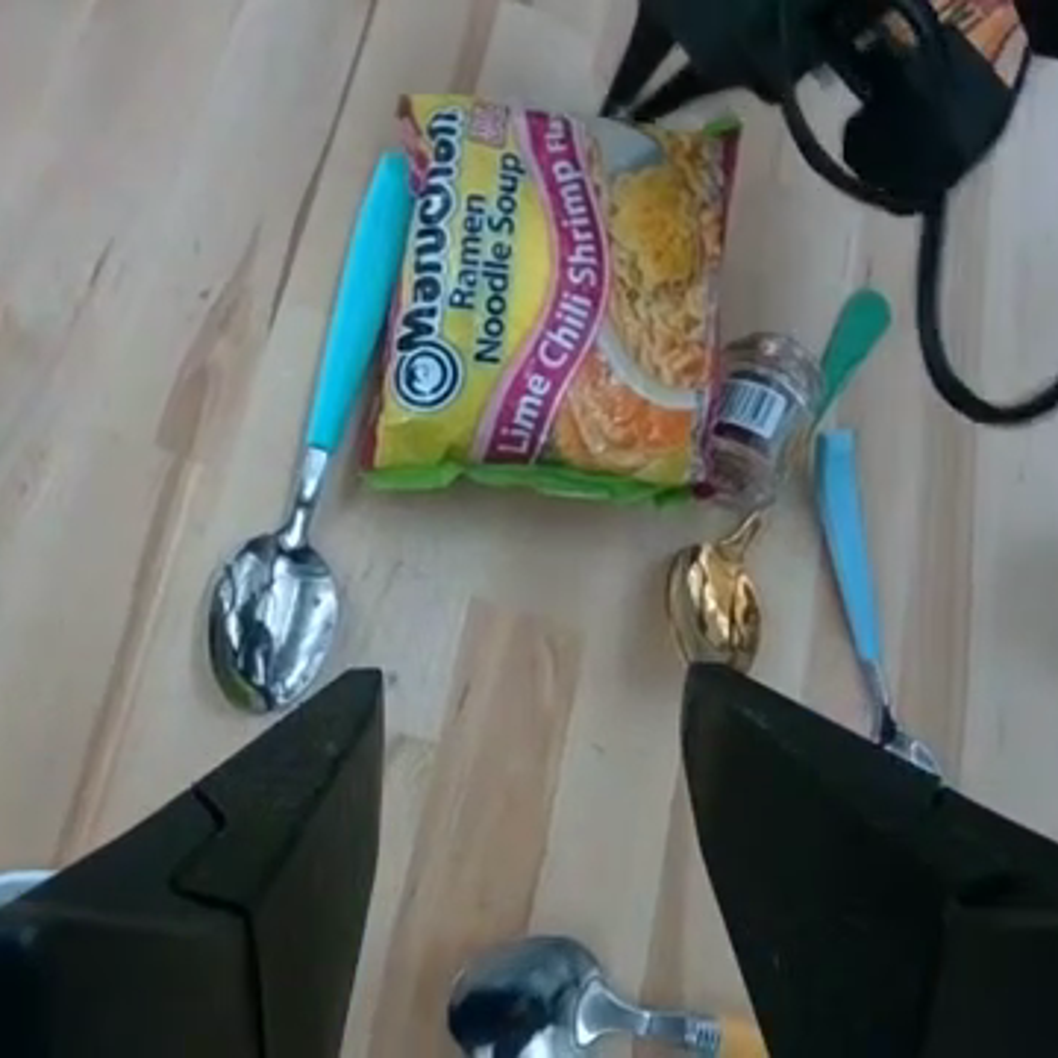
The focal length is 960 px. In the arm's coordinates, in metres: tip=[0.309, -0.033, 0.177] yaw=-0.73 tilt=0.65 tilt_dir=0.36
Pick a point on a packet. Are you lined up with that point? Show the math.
Packet: at (553, 295)
Going straight down, the gripper lands at: (278, 733)
Gap right in the picture ≈ 0.074 m
Gap up in the picture ≈ 0.132 m
Picture right, in the arm's axes = (cos(yaw), sin(yaw)) = (cos(-0.73), sin(-0.73)) = (0.745, -0.667)
Picture up, in the arm's axes = (-sin(yaw), cos(yaw)) = (0.667, 0.745)
Move = gap right × picture right + gap up × picture up = 0.074 × (0.745, -0.667) + 0.132 × (0.667, 0.745) = (0.143, 0.049) m
Target = tip + move = (0.309, -0.033) + (0.143, 0.049) = (0.452, 0.016) m
Distance to move = √(0.143² + 0.049²) = 0.151 m
Lined up (within 0.02 m)? 0.151 ≥ 0.02, so no
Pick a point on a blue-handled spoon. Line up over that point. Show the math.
Blue-handled spoon: at (312, 442)
Going straight down, the gripper lands at: (278, 733)
Gap right in the picture ≈ 0.006 m
Gap up in the picture ≈ 0.089 m
Picture right, in the arm's axes = (cos(yaw), sin(yaw)) = (cos(-0.73), sin(-0.73)) = (0.745, -0.667)
Picture up, in the arm's axes = (-sin(yaw), cos(yaw)) = (0.667, 0.745)
Move = gap right × picture right + gap up × picture up = 0.006 × (0.745, -0.667) + 0.089 × (0.667, 0.745) = (0.064, 0.062) m
Target = tip + move = (0.309, -0.033) + (0.064, 0.062) = (0.373, 0.029) m
Distance to move = √(0.064² + 0.062²) = 0.089 m
Already lined up (within 0.02 m)? 0.089 ≥ 0.02, so no
